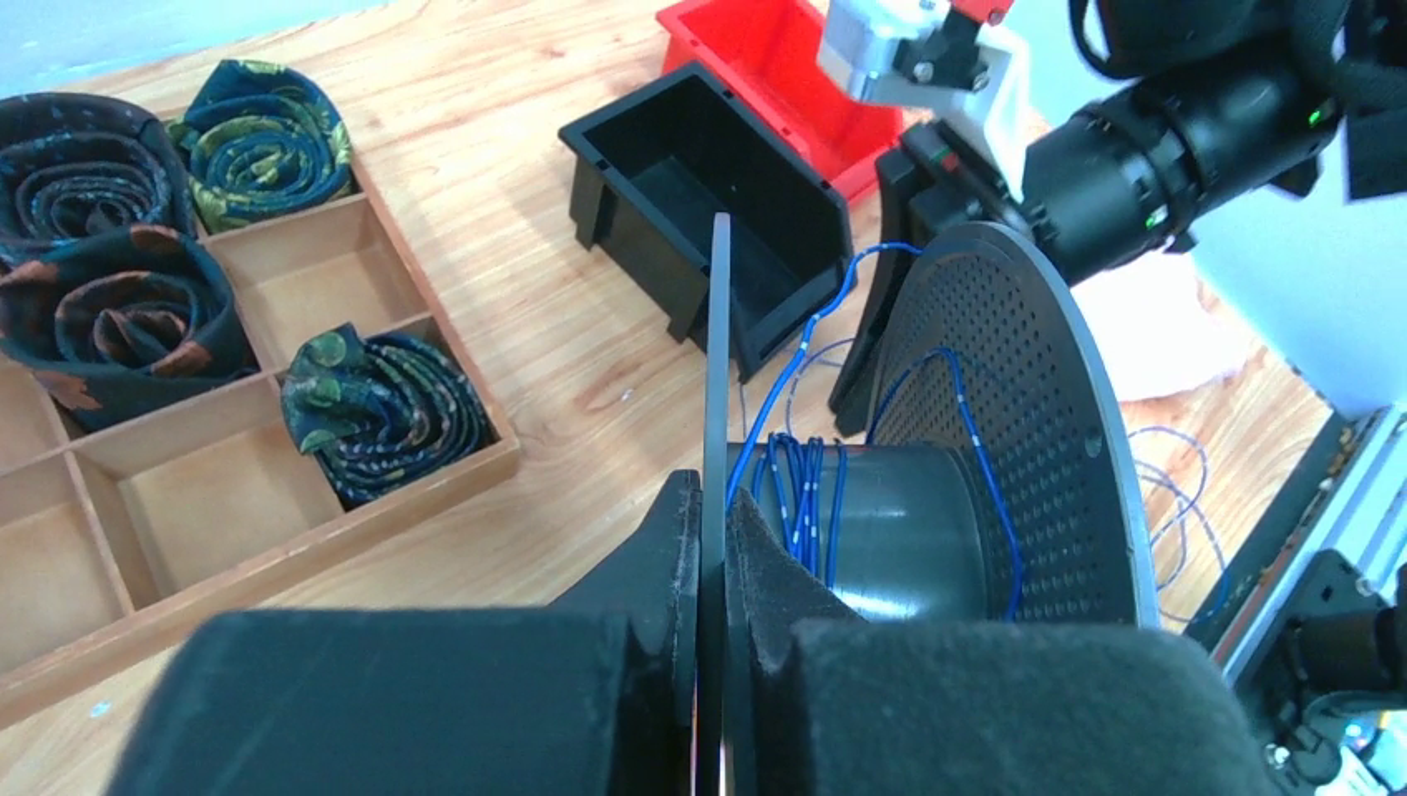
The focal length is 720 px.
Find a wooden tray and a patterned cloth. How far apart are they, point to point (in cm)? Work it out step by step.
Wooden tray: pixel (173, 514), depth: about 35.0 cm
Patterned cloth: pixel (120, 324), depth: about 33.5 cm
Gap in the image plane: about 9.4 cm
Depth gap = 35.0 - 33.5 = 1.5 cm
Straight-line distance = sqrt(gap in the image plane^2 + depth gap^2) = sqrt(9.4^2 + 1.5^2) = 9.5 cm
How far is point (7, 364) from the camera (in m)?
0.355
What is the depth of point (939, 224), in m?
0.241
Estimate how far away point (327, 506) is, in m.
0.368
